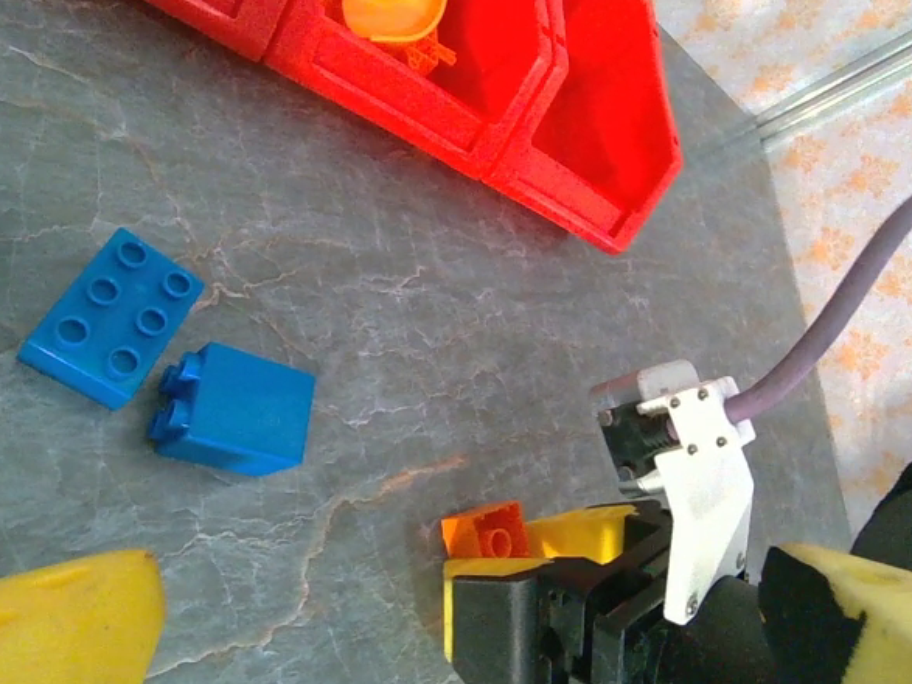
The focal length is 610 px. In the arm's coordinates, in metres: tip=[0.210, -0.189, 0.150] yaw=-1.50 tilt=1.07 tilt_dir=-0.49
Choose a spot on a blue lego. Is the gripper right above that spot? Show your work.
Blue lego: pixel (103, 336)
Spot straight below the gripper: (149, 592)
Gap right in the image ≈ -0.032 m
Gap up in the image ≈ 0.071 m
Image right, in the arm's axes = (cos(yaw), sin(yaw)) = (cos(-1.50), sin(-1.50)) = (0.071, -0.997)
Image up, in the arm's axes = (-sin(yaw), cos(yaw)) = (0.997, 0.071)
Move = gap right * image right + gap up * image up = -0.032 * (0.071, -0.997) + 0.071 * (0.997, 0.071) = (0.069, 0.037) m
Target = tip + move = (0.210, -0.189) + (0.069, 0.037) = (0.279, -0.152) m
Length of the move = sqrt(0.069^2 + 0.037^2) = 0.078 m
Lined up (within 0.02 m)? 0.078 >= 0.02, so no
